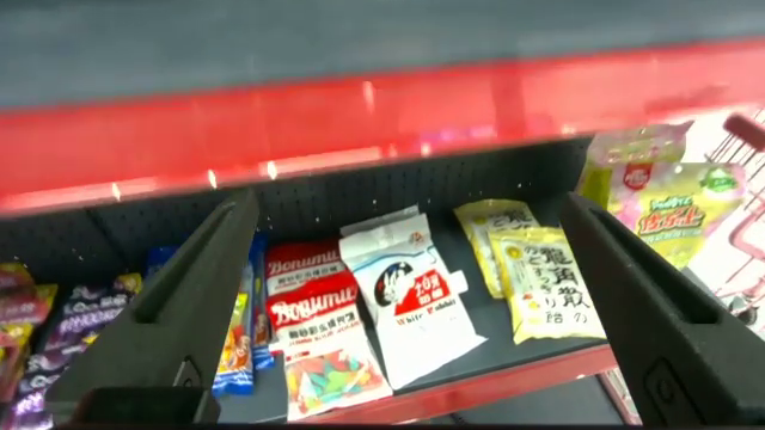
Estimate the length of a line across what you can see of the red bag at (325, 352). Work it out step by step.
Real span ≈ 16.8 cm
Opposite edges: (307, 282), (340, 407)
Span in pixels = √((340 - 307)² + (407 - 282)²) = 129 px
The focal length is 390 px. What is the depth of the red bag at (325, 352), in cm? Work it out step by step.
Distance from the camera = focal length × real span / span in pixels = 390 × 16.8 / 129 = 50.8 cm
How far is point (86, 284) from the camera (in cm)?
58.6
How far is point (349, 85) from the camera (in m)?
0.18
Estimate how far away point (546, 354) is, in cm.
52.8
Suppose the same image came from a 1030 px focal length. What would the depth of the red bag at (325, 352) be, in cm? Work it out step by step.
Distance from the camera = focal length × real span / span in pixels = 1030 × 16.8 / 129 = 134.1 cm
